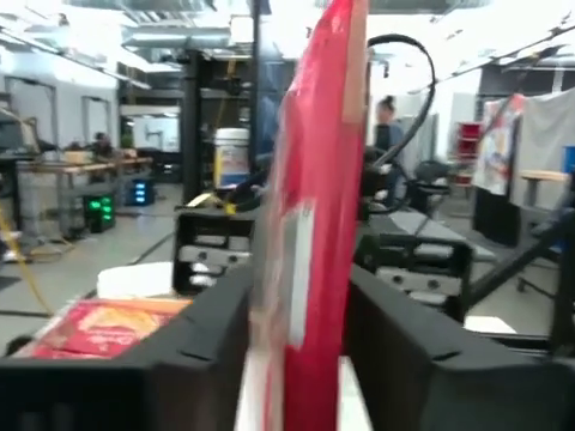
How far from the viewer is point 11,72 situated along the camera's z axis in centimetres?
471.2

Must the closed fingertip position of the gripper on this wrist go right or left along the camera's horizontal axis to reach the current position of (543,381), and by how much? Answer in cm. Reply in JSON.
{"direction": "right", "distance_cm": 2.4}

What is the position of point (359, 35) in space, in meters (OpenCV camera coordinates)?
(0.015, -0.038, 0.082)

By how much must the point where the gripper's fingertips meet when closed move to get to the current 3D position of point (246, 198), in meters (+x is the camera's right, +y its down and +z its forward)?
(-0.114, -0.066, 0.916)

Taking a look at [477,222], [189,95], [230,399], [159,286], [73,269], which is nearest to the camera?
[230,399]

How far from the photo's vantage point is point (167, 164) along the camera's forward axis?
5513mm

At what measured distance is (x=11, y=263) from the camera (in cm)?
335.7

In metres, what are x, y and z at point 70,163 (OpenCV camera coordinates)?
(-2.625, -0.629, 4.474)

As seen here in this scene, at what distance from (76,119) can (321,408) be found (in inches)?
231.60

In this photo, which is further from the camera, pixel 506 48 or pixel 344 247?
pixel 506 48

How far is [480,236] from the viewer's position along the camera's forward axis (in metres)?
4.592

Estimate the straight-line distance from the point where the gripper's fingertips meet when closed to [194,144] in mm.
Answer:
953

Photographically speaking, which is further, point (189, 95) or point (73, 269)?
point (73, 269)

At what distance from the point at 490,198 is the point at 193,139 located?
13.406 feet

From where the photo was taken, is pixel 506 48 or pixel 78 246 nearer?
pixel 78 246

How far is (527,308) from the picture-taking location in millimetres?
2959

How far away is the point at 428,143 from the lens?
18.613ft

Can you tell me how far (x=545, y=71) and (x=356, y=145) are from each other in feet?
20.637

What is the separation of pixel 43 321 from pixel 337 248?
113.65 inches

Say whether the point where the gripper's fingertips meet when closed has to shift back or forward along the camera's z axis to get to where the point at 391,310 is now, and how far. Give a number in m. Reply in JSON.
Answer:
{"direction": "back", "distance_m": 0.033}

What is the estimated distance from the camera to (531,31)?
4725mm

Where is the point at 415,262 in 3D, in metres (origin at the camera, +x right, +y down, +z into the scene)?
(0.081, 0.031, 0.256)

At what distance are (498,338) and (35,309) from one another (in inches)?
111.68

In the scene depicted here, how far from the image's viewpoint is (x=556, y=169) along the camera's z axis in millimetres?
3751

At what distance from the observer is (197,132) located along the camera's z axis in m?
0.999

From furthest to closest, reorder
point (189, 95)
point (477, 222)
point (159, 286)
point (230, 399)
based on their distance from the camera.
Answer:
1. point (477, 222)
2. point (159, 286)
3. point (189, 95)
4. point (230, 399)

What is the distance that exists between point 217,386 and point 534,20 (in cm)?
578.9
